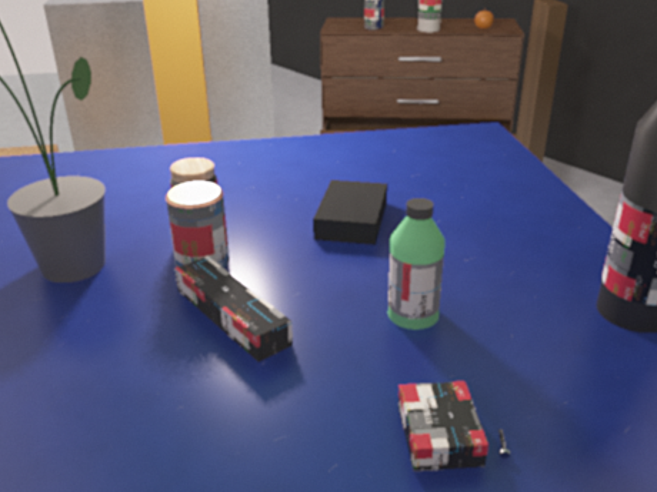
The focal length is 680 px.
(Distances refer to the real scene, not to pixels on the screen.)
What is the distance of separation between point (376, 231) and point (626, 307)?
13.54 inches

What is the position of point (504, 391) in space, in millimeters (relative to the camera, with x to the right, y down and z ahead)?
(184, 152, 708)

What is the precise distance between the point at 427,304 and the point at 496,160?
1.770 feet

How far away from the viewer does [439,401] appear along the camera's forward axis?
654mm

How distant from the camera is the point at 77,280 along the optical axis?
0.902 metres

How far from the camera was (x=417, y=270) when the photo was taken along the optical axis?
76.1 centimetres

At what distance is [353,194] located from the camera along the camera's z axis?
1.040 metres

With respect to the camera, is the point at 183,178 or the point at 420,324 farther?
the point at 183,178

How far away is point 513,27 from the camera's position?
239.1cm

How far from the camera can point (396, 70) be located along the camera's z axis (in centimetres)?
239.9

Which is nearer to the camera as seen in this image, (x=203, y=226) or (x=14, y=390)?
(x=14, y=390)

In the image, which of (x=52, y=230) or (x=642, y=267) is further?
(x=52, y=230)

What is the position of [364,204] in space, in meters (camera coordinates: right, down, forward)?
(0.054, -0.062, 1.010)

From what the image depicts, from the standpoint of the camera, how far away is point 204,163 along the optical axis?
3.112 feet

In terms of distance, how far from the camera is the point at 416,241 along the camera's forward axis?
2.462 ft

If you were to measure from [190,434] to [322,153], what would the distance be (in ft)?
2.383

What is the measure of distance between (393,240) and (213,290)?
22.4 cm
